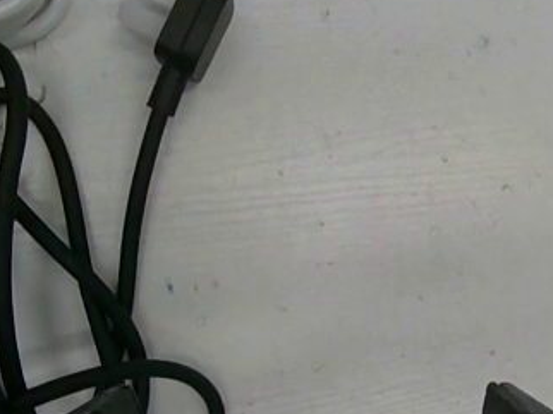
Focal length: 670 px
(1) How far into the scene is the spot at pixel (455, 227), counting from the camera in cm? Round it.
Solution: The depth is 30 centimeters.
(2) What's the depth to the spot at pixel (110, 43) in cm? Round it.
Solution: The spot at pixel (110, 43) sits about 29 centimeters away.
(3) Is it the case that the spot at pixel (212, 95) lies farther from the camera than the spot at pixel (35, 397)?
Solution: yes
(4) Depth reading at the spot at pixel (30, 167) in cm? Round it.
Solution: That's 28 centimeters.
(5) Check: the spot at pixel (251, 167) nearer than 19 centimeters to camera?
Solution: no
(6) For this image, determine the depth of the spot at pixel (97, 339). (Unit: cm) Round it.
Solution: Maybe 27 centimeters.
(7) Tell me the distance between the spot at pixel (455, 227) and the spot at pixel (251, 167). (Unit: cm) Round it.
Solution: Approximately 10 centimeters.
